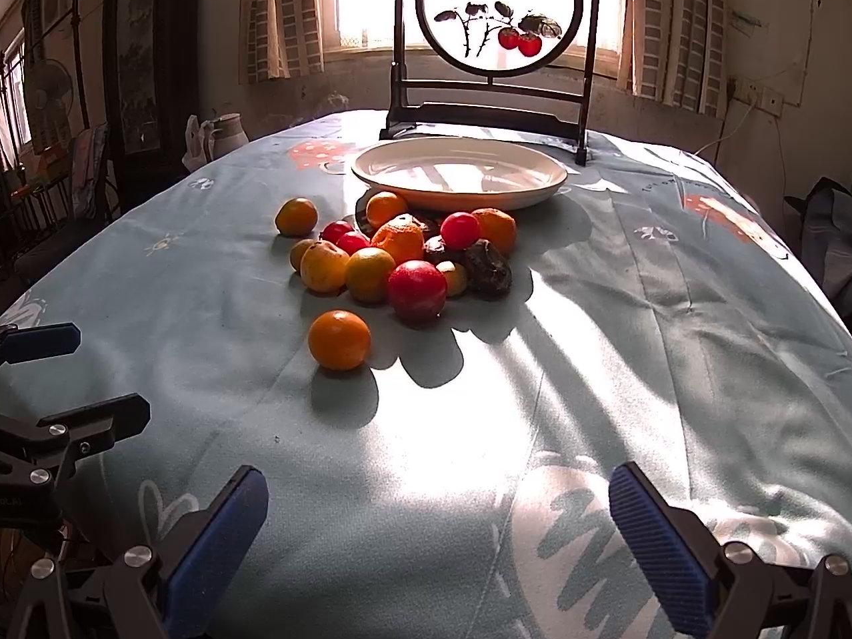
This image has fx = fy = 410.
Find the depth of the red apple. A rough figure will do. Reply in plain English.
Close to 10 in.
Find the depth of the empty white plate. A rough figure will do. Reply in plain English.
Close to 20 in.
Find the depth of the dark framed round screen. A rough figure will do. Reply in plain English.
Close to 21 in.
Quick one: is the red apple under 0.9 in wide? Write 1 for yes and 0 for no.
0
